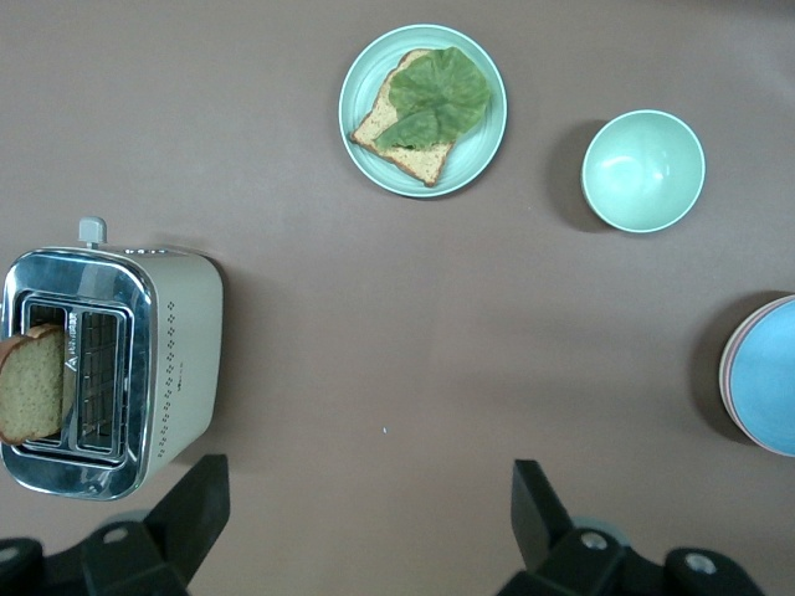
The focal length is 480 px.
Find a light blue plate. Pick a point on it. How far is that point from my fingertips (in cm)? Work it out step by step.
Where the fingertips would meet: pixel (371, 485), depth ≈ 16.4 cm
Light blue plate: pixel (476, 148), depth ≈ 57.9 cm
Ahead = object depth − fingertip depth = 57.9 − 16.4 = 41.5 cm
Right of the fingertips ≈ 10.1 cm
Down from the fingertips ≈ -24.9 cm
Distance = √(ahead² + right² + down²) = √(41.5² + 10.1² + (-24.9)²) = 49.4 cm
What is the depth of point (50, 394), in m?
0.467
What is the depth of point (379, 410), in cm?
63.1
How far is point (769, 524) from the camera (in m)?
0.623
